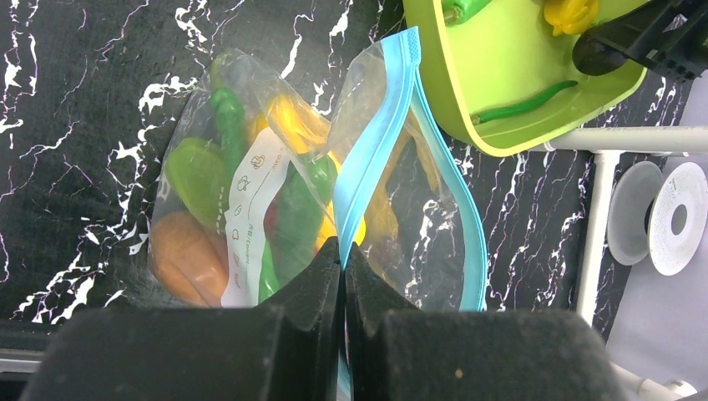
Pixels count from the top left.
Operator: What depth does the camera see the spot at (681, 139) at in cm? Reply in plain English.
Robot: 34.2 centimeters, roughly.
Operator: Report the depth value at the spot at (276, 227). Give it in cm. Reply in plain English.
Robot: The camera is 19.3 centimeters from the spot at (276, 227).
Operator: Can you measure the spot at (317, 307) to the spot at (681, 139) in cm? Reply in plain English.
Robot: Around 42.7 centimeters.
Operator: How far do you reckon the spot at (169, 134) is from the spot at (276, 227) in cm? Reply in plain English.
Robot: It's about 18.3 centimeters.
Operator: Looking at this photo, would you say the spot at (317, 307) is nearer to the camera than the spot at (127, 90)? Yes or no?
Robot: yes
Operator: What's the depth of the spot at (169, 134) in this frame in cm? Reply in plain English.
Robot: It's about 31.3 centimeters away.
